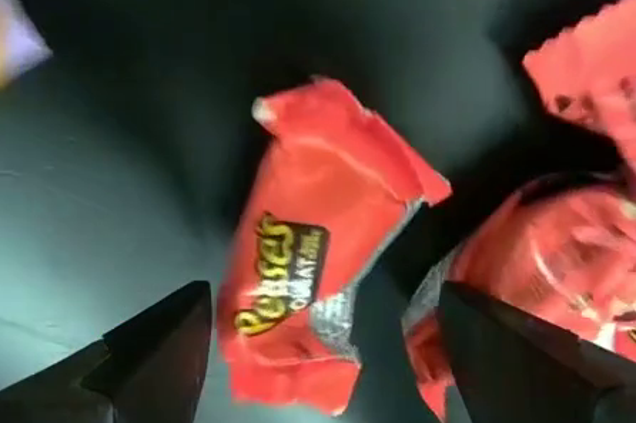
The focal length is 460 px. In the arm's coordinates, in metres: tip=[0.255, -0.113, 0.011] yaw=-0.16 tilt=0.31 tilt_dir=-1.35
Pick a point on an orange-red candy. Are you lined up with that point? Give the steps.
Orange-red candy: pixel (310, 285)
Spot straight below the gripper: (324, 301)
Offset right in the picture ~ -0.005 m
Offset up in the picture ~ 0.011 m
Picture right, in the arm's axes = (cos(yaw), sin(yaw)) = (cos(-0.16), sin(-0.16)) = (0.987, -0.159)
Picture up, in the arm's axes = (-sin(yaw), cos(yaw)) = (0.159, 0.987)
Move = offset right * picture right + offset up * picture up = -0.005 * (0.987, -0.159) + 0.011 * (0.159, 0.987) = (-0.003, 0.012) m
Target = tip + move = (0.255, -0.113) + (-0.003, 0.012) = (0.252, -0.101) m
Length of the move = sqrt((-0.003)**2 + 0.012**2) = 0.012 m
Lined up (within 0.02 m)? 0.012 < 0.02, so yes
